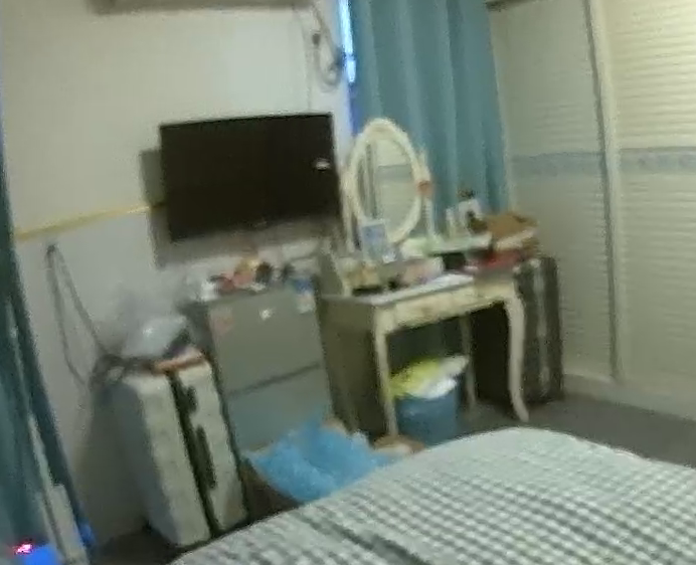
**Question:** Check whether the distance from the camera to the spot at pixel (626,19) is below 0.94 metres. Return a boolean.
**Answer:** False

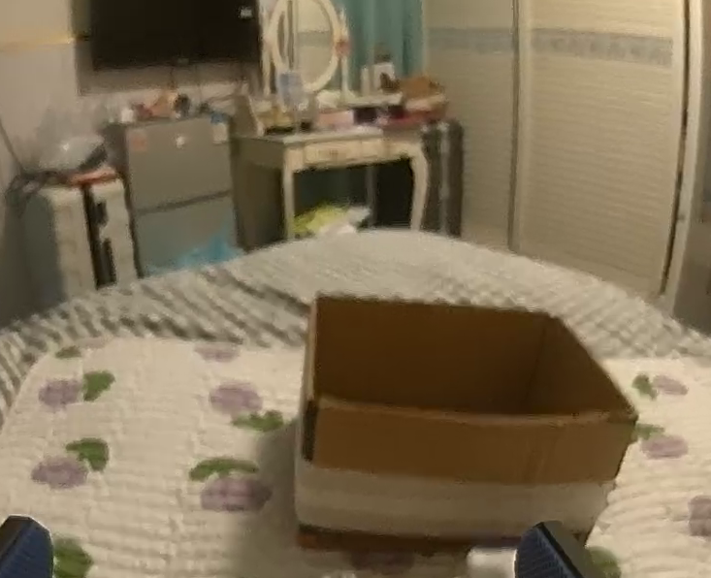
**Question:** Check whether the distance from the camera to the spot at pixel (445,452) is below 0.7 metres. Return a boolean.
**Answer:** True

